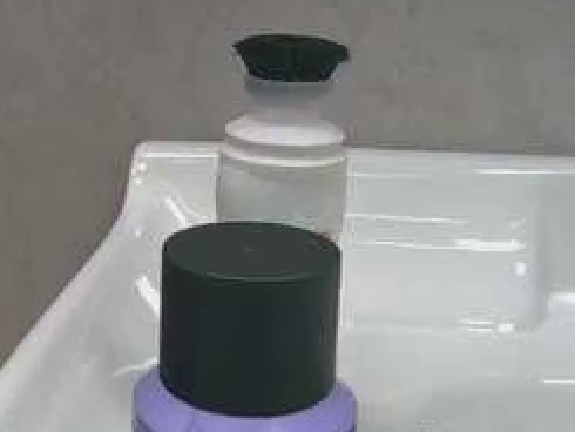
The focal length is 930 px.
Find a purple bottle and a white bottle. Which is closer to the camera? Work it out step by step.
Purple bottle: at (245, 419), depth: about 15.9 cm
White bottle: at (280, 167), depth: about 27.1 cm
Depths: 15.9 < 27.1
Closer: purple bottle
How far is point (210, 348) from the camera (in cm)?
15.9
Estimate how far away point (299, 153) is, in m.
0.270
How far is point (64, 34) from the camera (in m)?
0.513
